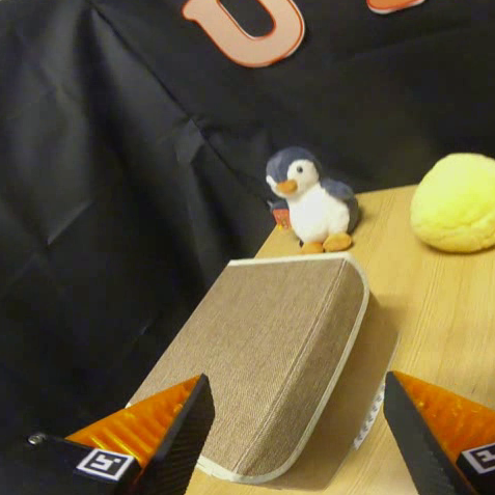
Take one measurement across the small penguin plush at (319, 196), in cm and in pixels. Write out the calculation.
Physical size ≈ 12.1 cm
Edge pixels: (288, 212), (345, 184)
Size in the image = sqrt((345 - 288)^2 + (212 - 184)^2) = 64 px
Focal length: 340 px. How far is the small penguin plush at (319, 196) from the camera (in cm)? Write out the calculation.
Distance = focal length * physical size / size in the image = 340 * 12.1 / 64 = 64.3 cm
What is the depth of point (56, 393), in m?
0.665
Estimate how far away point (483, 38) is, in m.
0.421
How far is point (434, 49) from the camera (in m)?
0.489
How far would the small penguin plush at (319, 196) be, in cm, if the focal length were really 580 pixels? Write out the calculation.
Distance = focal length * physical size / size in the image = 580 * 12.1 / 64 = 109.7 cm
